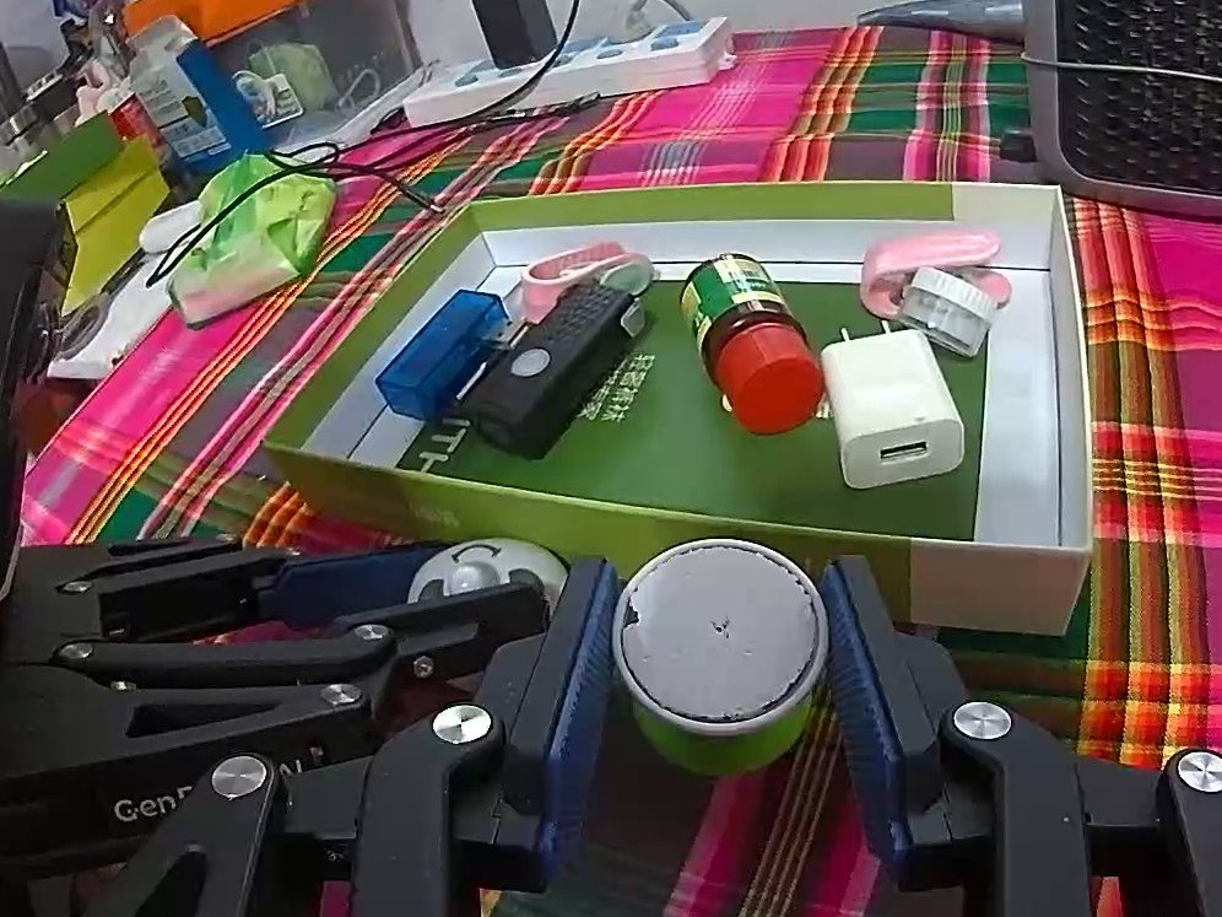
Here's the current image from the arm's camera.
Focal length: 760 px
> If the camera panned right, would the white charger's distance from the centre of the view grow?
no
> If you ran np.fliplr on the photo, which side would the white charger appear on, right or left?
left
